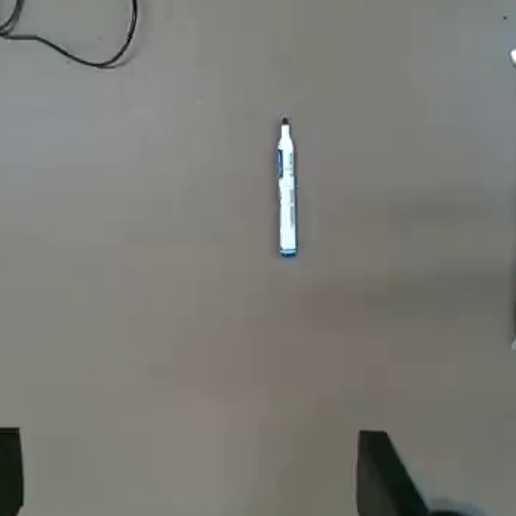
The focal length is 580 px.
finger alignment to the marker (metres) = 0.064 right and 0.055 up
the marker approach depth from the jaw tips (metres) = 0.427
